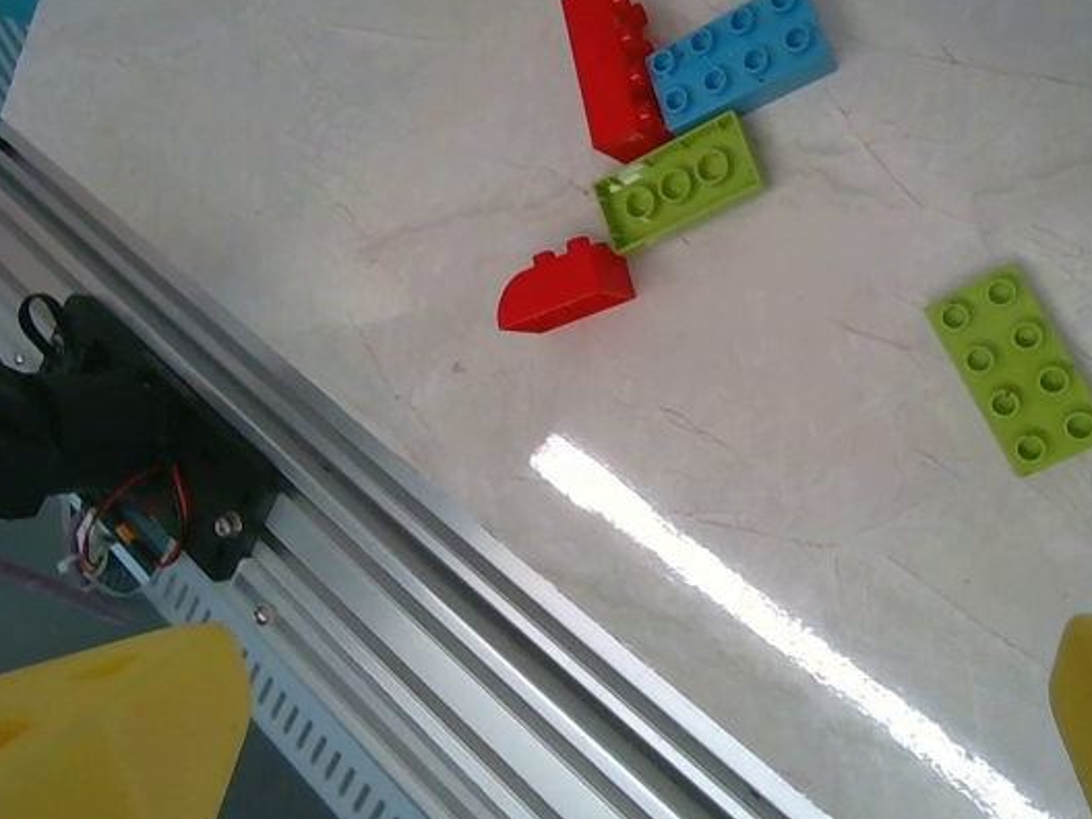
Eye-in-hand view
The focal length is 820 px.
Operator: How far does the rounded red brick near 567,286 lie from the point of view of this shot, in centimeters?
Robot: 30.9 cm.
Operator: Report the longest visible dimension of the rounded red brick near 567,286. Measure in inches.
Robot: 2.2 in.
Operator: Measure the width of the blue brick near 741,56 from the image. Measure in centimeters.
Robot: 3.5 cm.
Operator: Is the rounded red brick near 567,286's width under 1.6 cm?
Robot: No.
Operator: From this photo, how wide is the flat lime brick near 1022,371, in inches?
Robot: 1.3 in.
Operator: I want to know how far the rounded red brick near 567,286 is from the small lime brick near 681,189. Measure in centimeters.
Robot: 5.8 cm.
